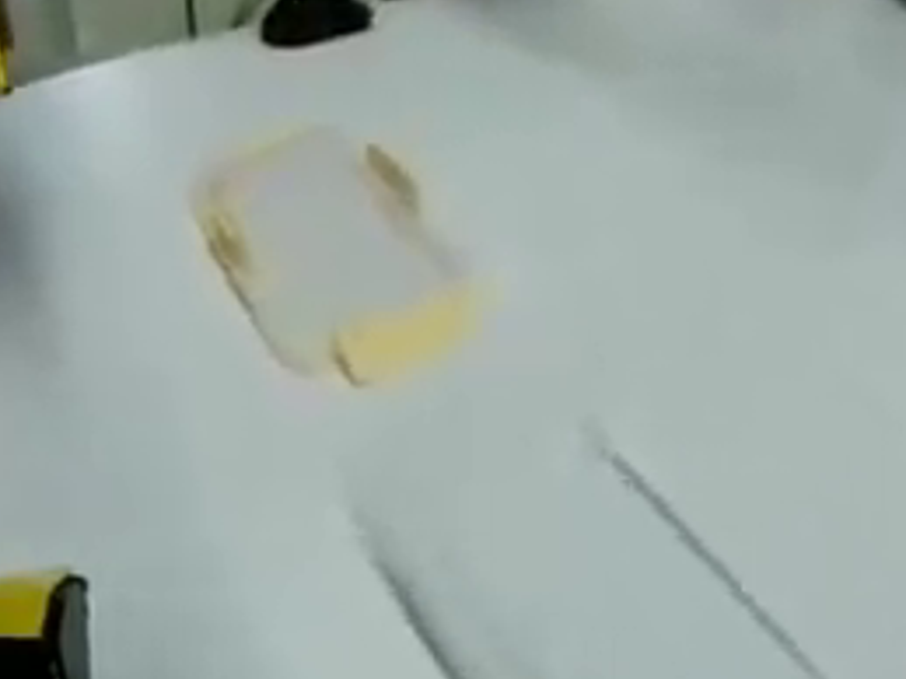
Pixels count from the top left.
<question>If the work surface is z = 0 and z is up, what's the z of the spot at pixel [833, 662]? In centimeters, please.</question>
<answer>About 0 cm</answer>
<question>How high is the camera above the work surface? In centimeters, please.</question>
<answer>About 25 cm</answer>
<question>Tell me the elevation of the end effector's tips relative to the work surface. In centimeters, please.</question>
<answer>About 13 cm</answer>
